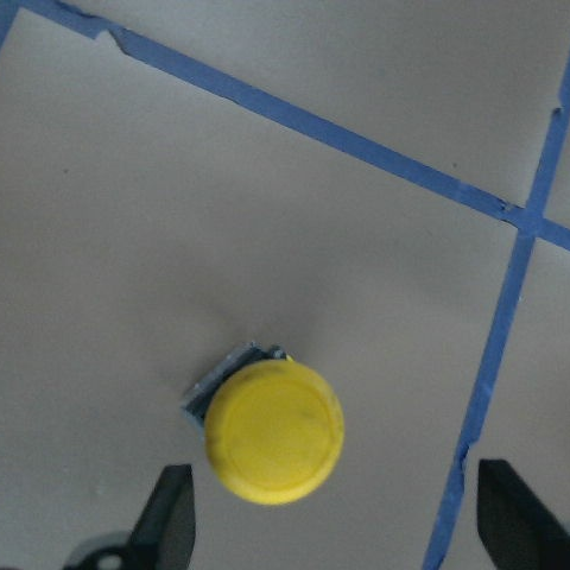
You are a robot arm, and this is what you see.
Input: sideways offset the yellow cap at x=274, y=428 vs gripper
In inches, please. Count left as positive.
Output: 0.7
